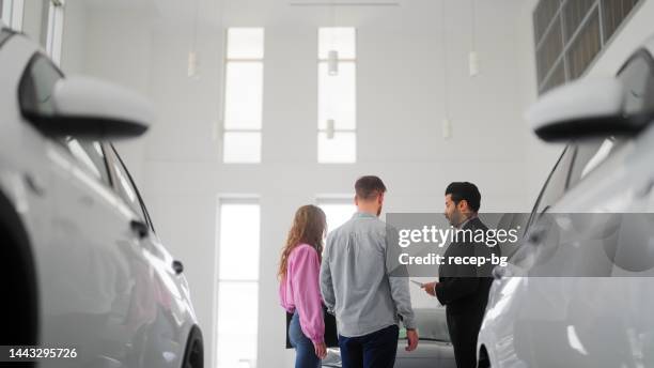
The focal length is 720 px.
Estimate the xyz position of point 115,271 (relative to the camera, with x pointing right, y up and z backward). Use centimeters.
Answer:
(-44, -18, -150)

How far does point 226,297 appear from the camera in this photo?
11.6 meters

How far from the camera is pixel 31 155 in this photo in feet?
3.85

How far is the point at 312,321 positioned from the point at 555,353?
2.42 meters

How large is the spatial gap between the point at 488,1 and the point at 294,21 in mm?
3210

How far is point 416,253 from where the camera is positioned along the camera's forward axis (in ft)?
12.7

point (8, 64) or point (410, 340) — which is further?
point (410, 340)

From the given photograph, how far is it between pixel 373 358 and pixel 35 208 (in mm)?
2271

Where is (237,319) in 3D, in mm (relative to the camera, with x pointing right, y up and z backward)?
(-1420, -2151, -11531)

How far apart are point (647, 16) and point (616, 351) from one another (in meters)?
6.41

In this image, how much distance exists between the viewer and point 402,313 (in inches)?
127

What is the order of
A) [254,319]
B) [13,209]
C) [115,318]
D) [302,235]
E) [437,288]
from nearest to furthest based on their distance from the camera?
[13,209] < [115,318] < [437,288] < [302,235] < [254,319]

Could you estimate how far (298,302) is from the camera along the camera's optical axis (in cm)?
387

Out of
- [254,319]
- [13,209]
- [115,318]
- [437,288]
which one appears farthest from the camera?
[254,319]

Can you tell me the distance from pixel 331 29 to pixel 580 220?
11.3 metres

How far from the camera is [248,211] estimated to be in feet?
39.2

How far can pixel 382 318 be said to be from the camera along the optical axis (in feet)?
10.6

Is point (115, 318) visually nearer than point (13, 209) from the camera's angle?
No

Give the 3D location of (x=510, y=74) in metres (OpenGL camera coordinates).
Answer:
(3.10, 1.85, -12.24)

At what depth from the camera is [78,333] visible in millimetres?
1307

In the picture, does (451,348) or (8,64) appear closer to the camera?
(8,64)

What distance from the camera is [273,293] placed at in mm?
11344

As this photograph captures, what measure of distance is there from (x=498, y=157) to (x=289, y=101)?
141 inches
